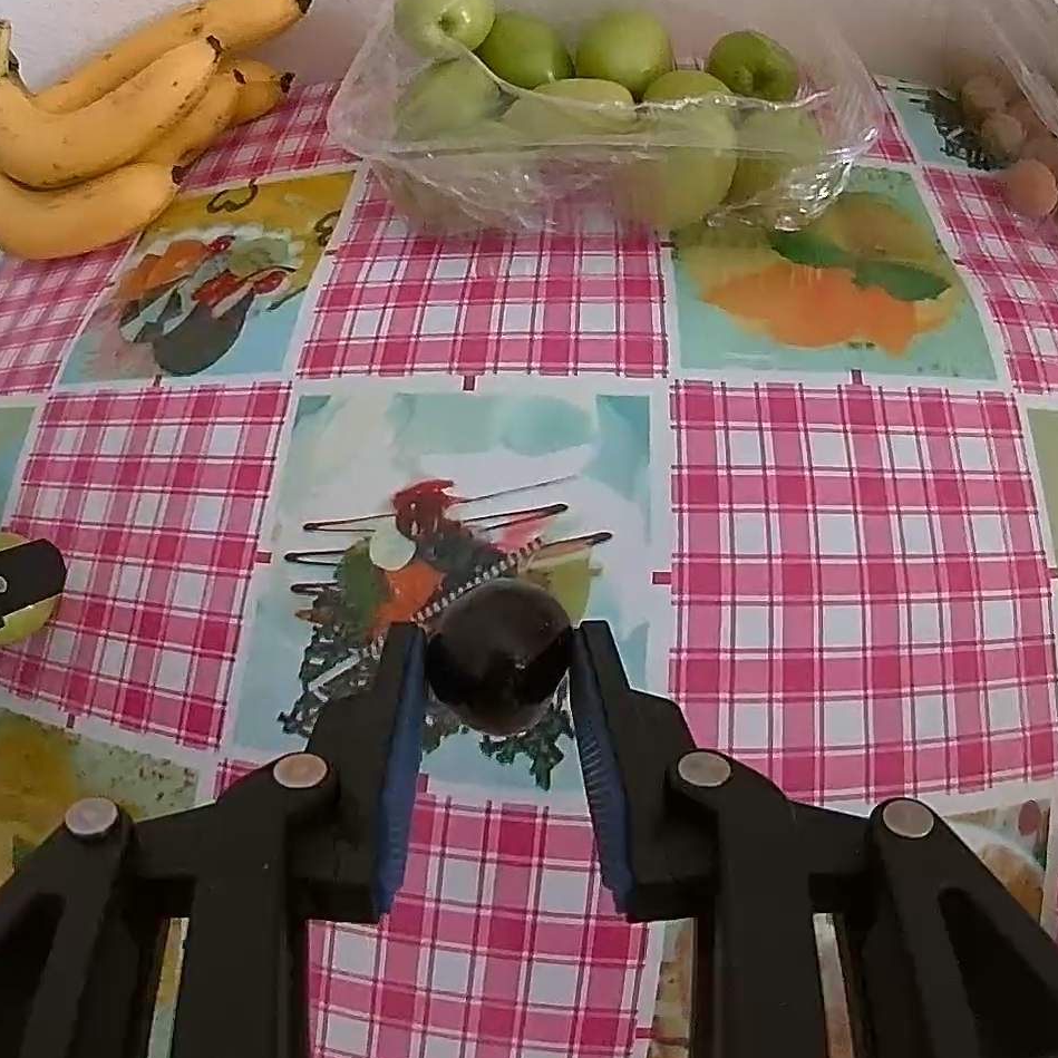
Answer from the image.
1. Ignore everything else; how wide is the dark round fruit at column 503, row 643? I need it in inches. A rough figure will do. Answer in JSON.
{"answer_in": 1}
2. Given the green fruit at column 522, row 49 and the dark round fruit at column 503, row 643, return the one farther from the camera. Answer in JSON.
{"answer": "green fruit"}
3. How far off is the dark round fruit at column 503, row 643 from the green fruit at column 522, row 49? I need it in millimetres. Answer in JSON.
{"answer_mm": 246}
